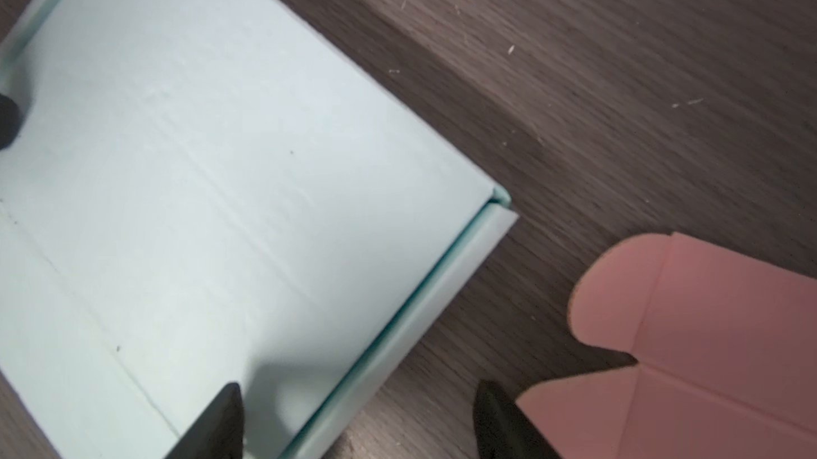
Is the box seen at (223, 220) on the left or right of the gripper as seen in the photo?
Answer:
left
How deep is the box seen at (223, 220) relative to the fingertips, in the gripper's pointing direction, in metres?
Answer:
0.028
